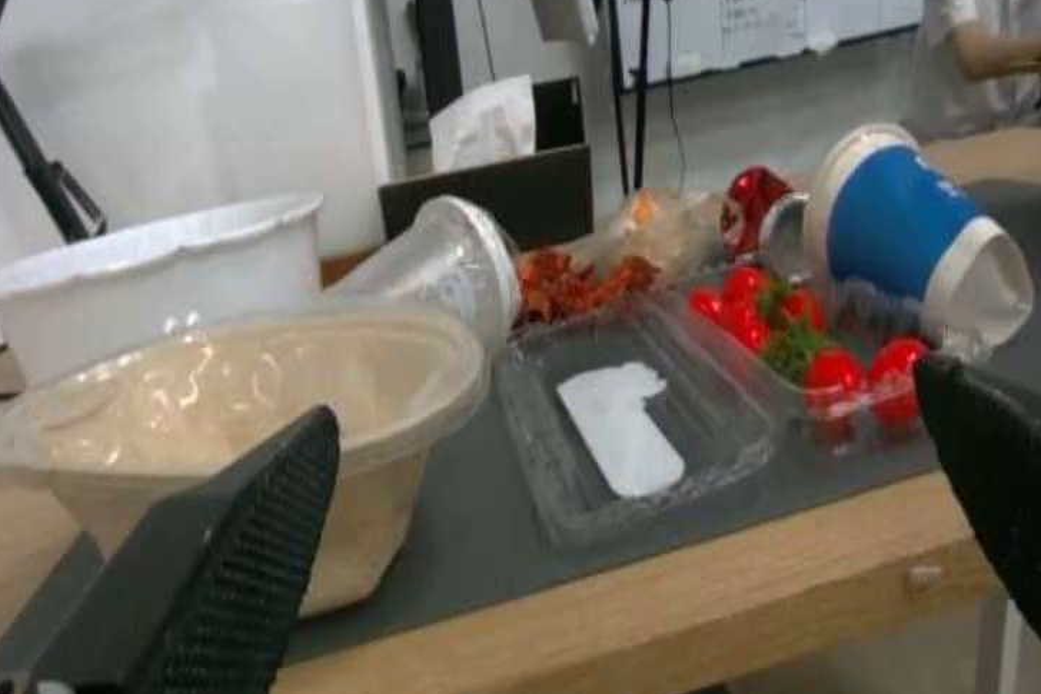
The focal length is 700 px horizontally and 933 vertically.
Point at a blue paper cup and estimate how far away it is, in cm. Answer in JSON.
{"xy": [890, 223], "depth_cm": 38.9}
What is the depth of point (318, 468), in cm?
10.7
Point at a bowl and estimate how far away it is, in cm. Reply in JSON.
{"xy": [79, 302], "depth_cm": 39.0}
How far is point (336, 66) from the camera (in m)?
0.73
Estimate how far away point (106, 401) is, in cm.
30.9
